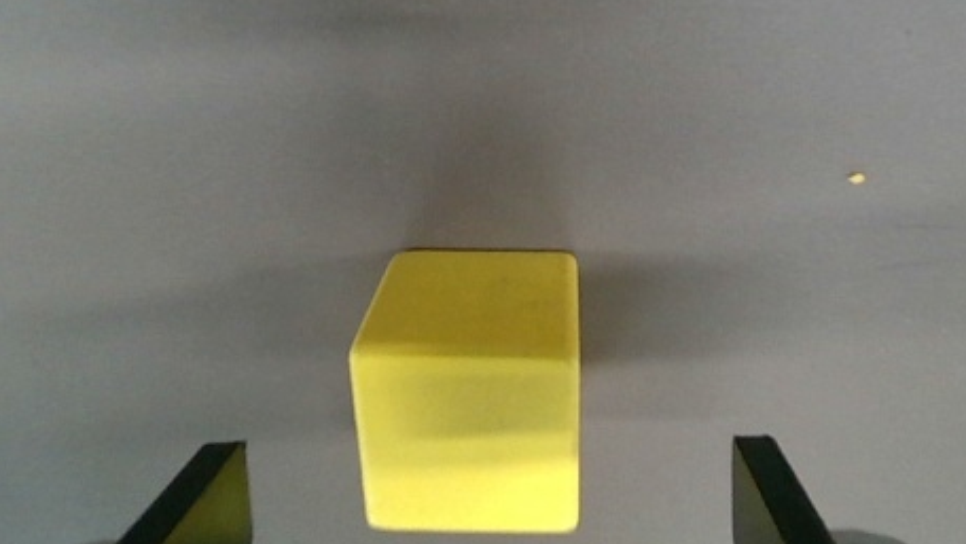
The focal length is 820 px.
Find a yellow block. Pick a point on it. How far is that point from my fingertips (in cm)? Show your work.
Where the fingertips would meet: at (491, 453), depth ≈ 16.4 cm
Yellow block: at (467, 341), depth ≈ 18.2 cm
Forward = object depth - fingertip depth = 18.2 - 16.4 = 1.8 cm
Right of the fingertips ≈ -0.7 cm
Down from the fingertips ≈ -1.8 cm
Distance = √(forward² + right² + down²) = √(1.8² + (-0.7)² + (-1.8)²) = 2.6 cm
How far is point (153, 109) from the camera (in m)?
0.210
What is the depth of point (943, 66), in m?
0.200
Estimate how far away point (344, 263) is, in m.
0.224
